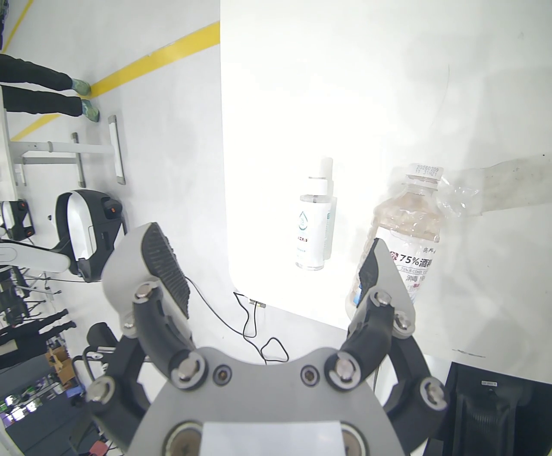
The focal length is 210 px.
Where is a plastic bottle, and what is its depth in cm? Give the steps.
Position in the image: (315, 204)
Opposite edges: (309, 269), (318, 167)
Span in the image = √((318 − 309)² + (269 − 167)²) = 102 px
Actual span ≈ 13.0 cm
Distance from the camera = focal length × actual span ÷ span in the image = 210 × 13.0 ÷ 102 = 26.8 cm
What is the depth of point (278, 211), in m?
0.308
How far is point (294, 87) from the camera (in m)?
0.256
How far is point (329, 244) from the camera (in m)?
0.275
